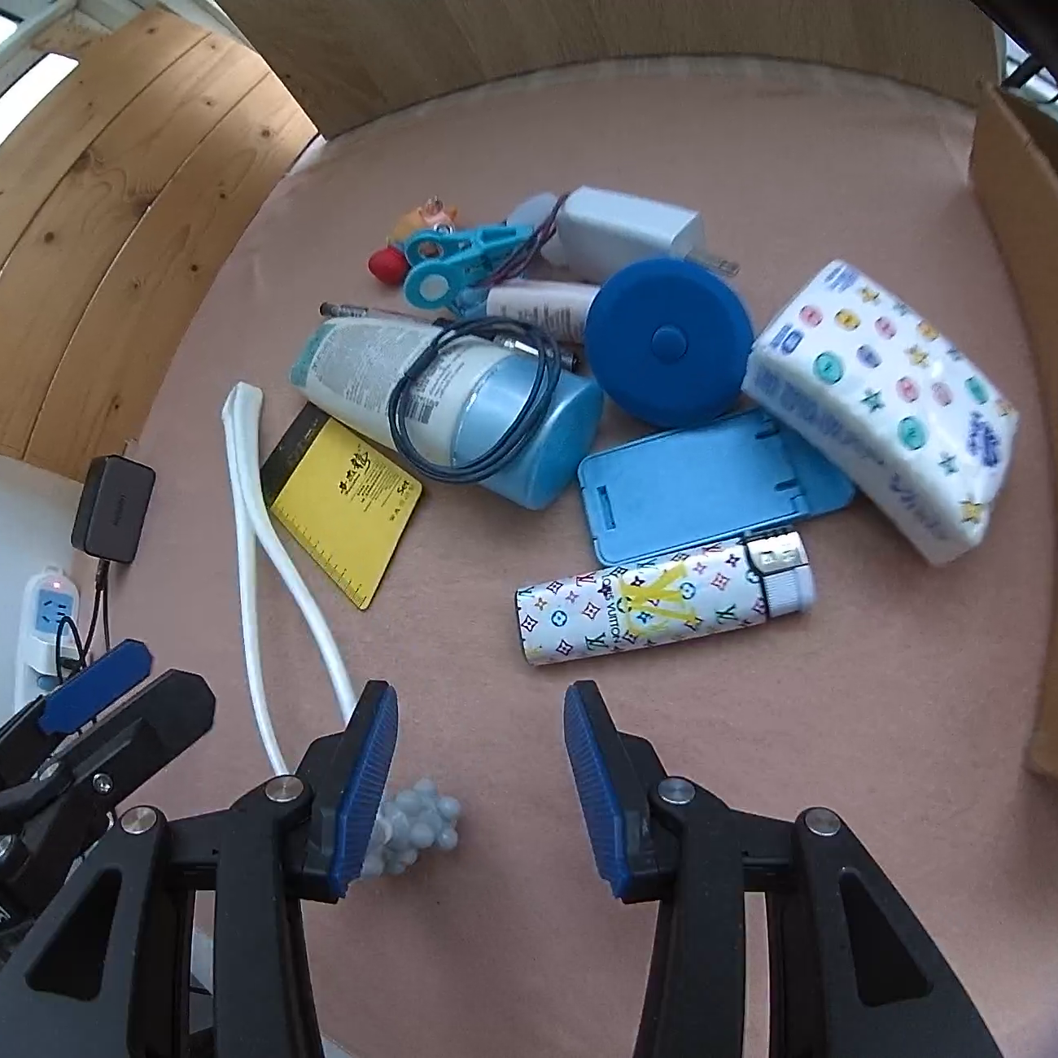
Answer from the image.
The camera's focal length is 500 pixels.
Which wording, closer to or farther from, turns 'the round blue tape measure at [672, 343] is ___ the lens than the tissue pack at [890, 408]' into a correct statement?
Farther from

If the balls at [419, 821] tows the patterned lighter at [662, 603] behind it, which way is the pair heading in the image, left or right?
Left

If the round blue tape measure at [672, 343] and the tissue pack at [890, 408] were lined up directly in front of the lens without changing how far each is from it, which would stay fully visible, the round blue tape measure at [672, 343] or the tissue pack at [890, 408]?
The tissue pack

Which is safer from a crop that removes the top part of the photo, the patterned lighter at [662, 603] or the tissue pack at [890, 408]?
The patterned lighter

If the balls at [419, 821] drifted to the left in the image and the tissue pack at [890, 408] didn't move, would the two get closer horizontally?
No

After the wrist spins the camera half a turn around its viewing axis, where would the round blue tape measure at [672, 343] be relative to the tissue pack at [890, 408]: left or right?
Right

